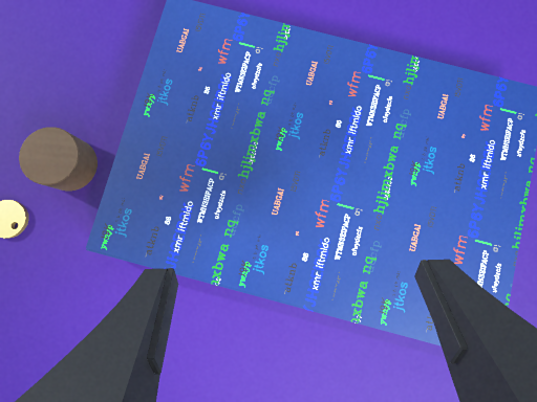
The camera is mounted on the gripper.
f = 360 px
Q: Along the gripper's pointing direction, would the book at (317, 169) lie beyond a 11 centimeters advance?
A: No.
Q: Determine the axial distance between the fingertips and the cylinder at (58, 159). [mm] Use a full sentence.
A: Along the gripper's pointing direction, the cylinder at (58, 159) lies ahead of the fingertips by 77 millimeters.
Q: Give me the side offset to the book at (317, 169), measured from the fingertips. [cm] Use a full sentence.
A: In the left-right direction, the book at (317, 169) is displaced from the claw by 1.7 centimeters right.
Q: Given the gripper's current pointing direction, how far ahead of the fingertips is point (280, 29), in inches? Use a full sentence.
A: Depth-wise, along the approach, point (280, 29) lies in front of the fingers by 4.9 inches.
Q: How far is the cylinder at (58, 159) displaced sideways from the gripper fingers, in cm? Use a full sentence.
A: The left/right displacement of the cylinder at (58, 159) relative to the tool tip is 11.1 centimeters left.
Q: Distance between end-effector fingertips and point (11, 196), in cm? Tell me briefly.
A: The distance from the fingertips to point (11, 196) is 17.1 centimeters.
